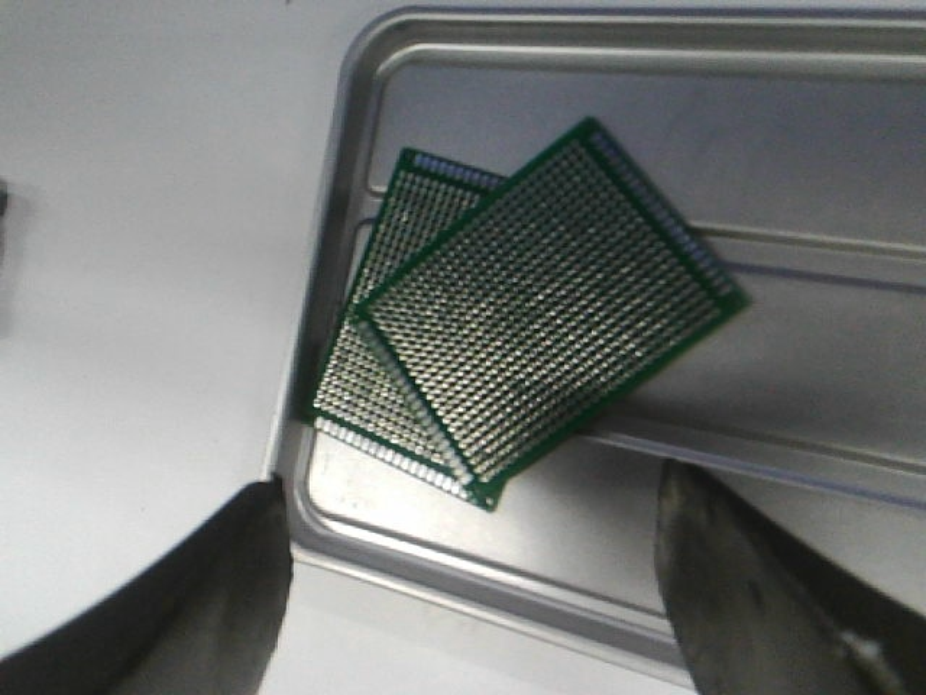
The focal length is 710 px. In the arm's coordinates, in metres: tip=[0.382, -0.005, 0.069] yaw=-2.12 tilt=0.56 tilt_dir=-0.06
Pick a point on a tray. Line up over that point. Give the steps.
Tray: pixel (776, 123)
Spot straight below the gripper: (548, 489)
Offset right in the picture ≈ 0.057 m
Offset up in the picture ≈ 0.084 m
Picture right, in the arm's axes = (cos(yaw), sin(yaw)) = (cos(-2.12), sin(-2.12)) = (-0.522, -0.853)
Picture up, in the arm's axes = (-sin(yaw), cos(yaw)) = (0.853, -0.522)
Move = offset right · picture right + offset up · picture up = 0.057 · (-0.522, -0.853) + 0.084 · (0.853, -0.522) = (0.042, -0.092) m
New position = tip + move = (0.382, -0.005) + (0.042, -0.092) = (0.424, -0.097) m
Distance to move = √(0.042² + (-0.092)²) = 0.101 m
Already lined up (within 0.02 m)? 0.101 ≥ 0.02, so no
